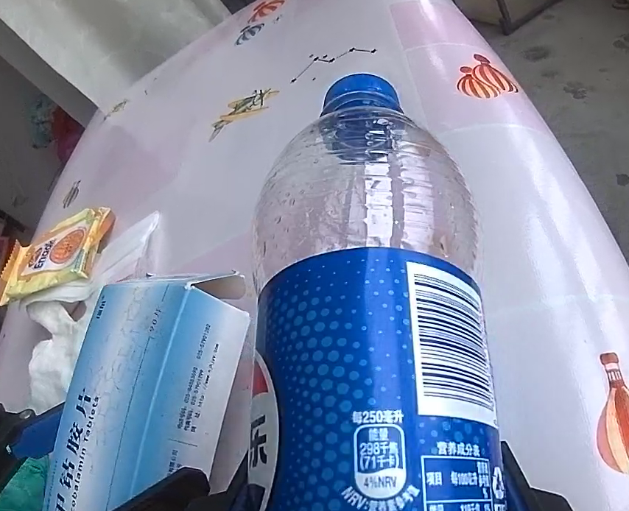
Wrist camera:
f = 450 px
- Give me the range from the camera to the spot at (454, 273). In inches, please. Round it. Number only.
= 4
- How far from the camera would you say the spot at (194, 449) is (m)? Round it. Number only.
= 0.15
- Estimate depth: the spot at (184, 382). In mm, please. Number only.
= 152
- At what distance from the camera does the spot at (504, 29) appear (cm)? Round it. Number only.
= 106
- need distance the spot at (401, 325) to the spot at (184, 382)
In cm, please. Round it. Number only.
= 10
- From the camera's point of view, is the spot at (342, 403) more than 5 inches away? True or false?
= false
